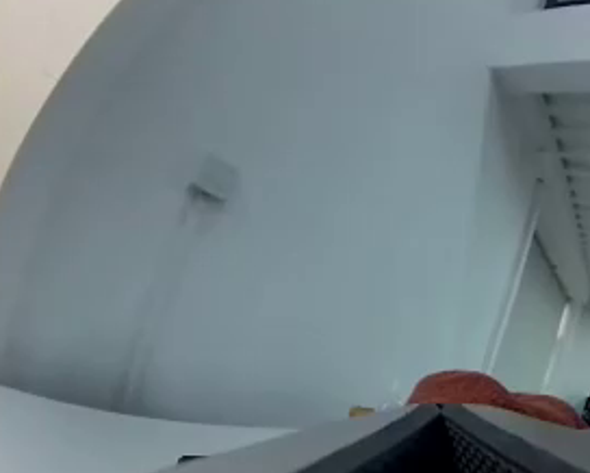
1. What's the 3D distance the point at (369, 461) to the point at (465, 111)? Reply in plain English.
Looks like 1.444 m.
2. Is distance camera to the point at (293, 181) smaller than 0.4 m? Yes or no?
No.
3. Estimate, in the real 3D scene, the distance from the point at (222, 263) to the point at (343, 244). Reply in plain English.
Straight line: 0.354 m.
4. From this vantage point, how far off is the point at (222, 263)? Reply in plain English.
The point at (222, 263) sits about 0.785 m away.
